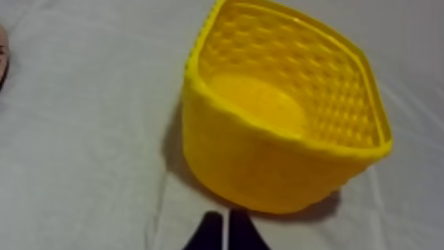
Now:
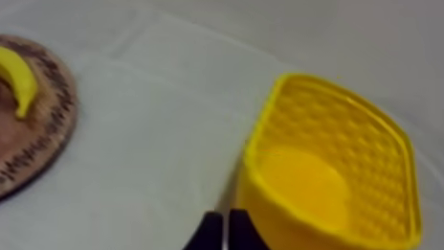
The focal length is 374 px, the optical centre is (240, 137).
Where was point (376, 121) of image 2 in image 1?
[326, 38]
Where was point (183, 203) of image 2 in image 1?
[126, 140]
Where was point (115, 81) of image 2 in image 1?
[48, 30]
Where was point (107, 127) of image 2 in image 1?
[41, 74]
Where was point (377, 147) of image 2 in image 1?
[330, 66]
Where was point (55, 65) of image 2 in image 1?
out of view
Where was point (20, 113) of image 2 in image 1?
out of view
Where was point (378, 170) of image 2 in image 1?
[334, 90]
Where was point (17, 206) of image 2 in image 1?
out of view
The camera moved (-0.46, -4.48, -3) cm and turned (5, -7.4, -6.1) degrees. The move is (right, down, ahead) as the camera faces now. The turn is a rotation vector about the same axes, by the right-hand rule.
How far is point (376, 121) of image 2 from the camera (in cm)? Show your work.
Match in image 1: (326, 38)
Lens distortion: too large to triangulate
Depth by eye ≈ 43.6 cm
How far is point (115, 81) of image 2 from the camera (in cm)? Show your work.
Match in image 1: (48, 30)
Lens distortion: too large to triangulate
Depth by eye ≈ 47.9 cm
